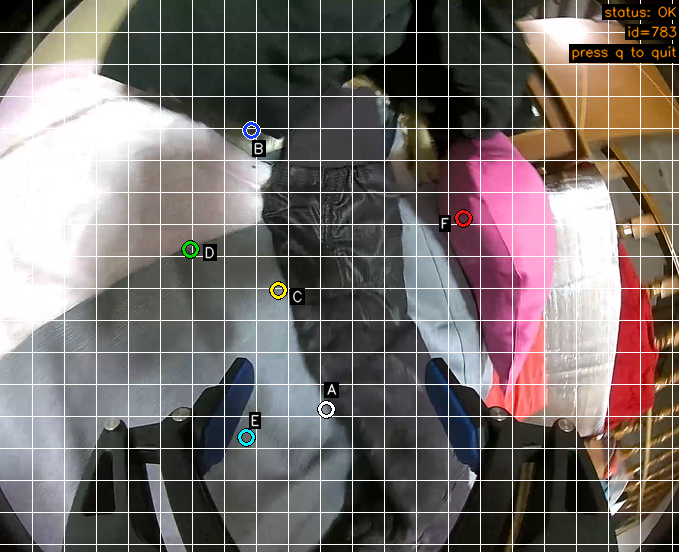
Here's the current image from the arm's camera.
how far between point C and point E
Approximately 0.101 metres
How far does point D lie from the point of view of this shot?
Approximately 0.133 metres
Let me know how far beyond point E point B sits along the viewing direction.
Approximately 0.033 metres
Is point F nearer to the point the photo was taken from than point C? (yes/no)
No
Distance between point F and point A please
Approximately 0.211 metres
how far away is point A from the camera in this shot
Approximately 0.180 metres
